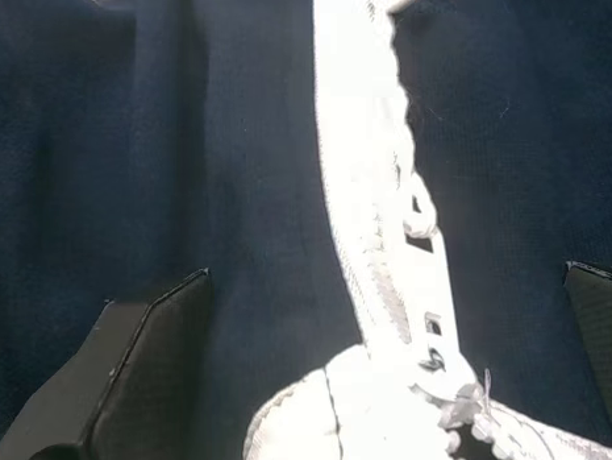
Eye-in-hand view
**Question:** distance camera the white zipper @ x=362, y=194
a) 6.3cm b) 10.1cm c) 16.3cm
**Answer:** b

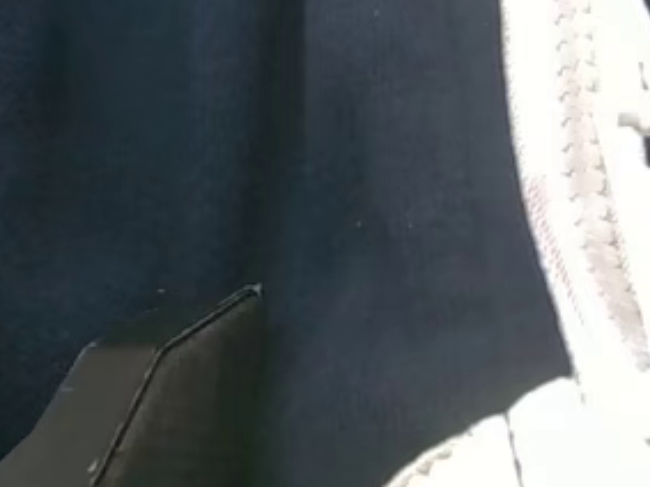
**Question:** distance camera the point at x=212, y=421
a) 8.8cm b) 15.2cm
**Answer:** a

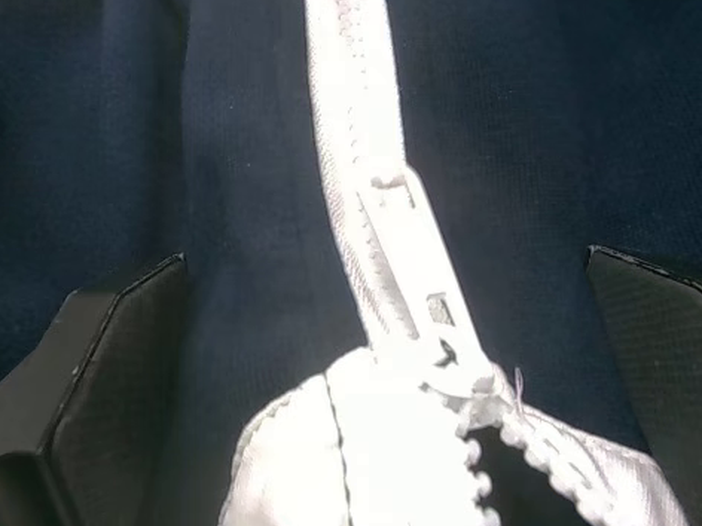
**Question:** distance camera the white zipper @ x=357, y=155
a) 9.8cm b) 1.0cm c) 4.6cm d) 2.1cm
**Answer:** a

